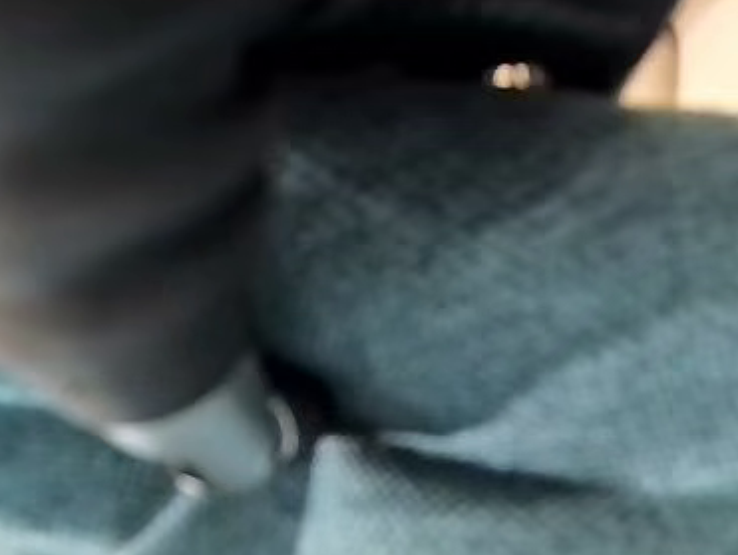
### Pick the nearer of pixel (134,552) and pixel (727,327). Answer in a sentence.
From the camera's viewpoint, the closer of pixel (134,552) and pixel (727,327) is pixel (727,327).

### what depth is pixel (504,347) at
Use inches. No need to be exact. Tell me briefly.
The depth at pixel (504,347) is 3 in.

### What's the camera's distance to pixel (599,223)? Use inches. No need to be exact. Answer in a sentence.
The estimated depth of pixel (599,223) from the camera is 3 in.

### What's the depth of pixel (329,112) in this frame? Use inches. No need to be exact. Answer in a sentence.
The estimated depth of pixel (329,112) from the camera is 3 in.

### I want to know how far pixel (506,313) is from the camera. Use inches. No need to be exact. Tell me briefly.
Pixel (506,313) lies at roughly 3 in from the camera.

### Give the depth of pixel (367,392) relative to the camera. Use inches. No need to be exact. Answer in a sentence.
Relative to the camera, pixel (367,392) sits at a depth of 3 in.

